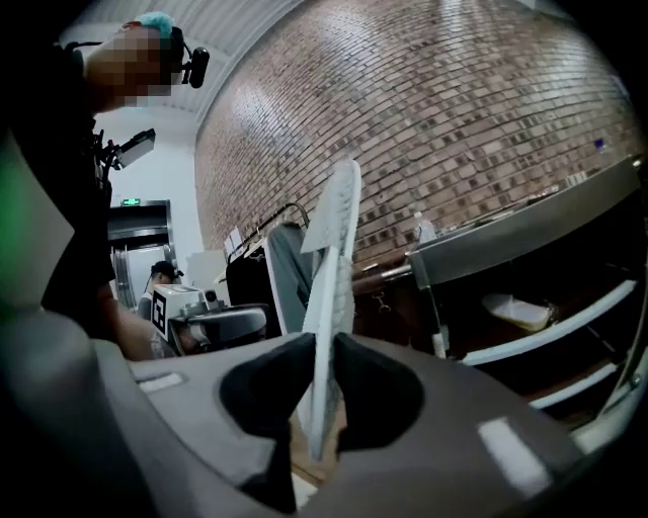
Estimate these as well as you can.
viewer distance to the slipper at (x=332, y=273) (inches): 4
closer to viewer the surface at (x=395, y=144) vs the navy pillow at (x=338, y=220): Not in view.
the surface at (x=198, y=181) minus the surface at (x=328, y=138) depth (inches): 57
